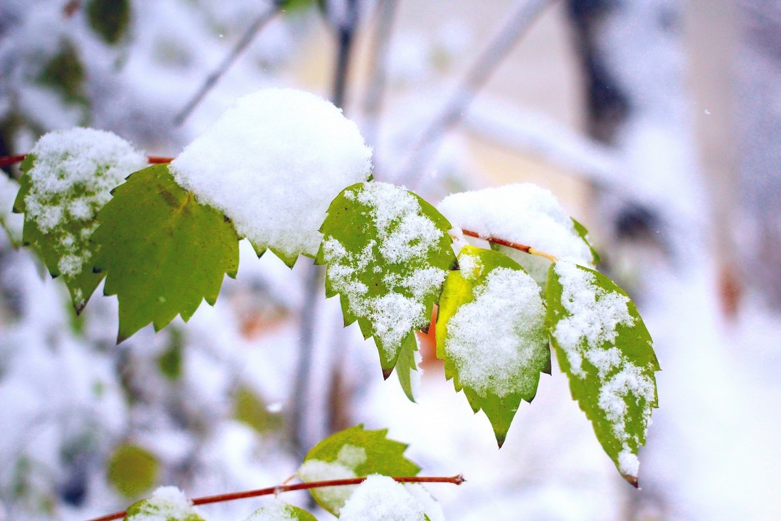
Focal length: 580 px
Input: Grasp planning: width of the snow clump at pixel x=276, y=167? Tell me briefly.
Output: Something like 0.058 metres.
